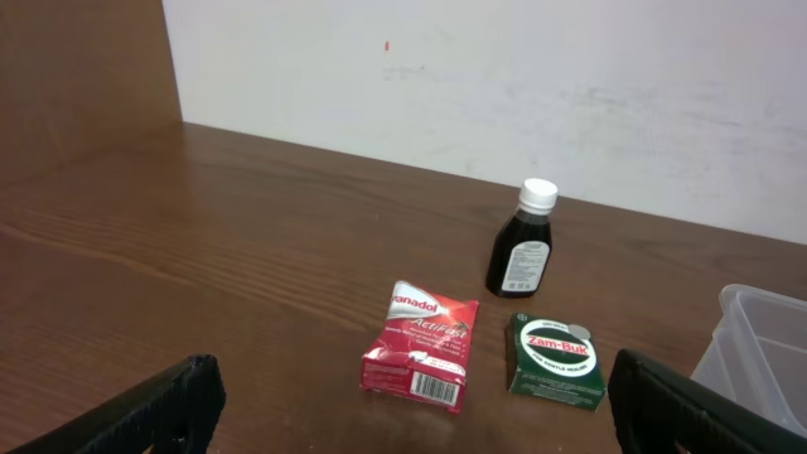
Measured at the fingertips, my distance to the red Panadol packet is 7.1 inches.
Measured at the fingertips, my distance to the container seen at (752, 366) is 8.4 inches.
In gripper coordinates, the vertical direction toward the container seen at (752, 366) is down.
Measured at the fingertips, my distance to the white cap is 10.7 inches.
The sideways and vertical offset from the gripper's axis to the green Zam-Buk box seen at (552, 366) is 4.0 inches to the right and 5.6 inches down.
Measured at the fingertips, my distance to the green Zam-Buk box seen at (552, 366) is 8.9 inches.
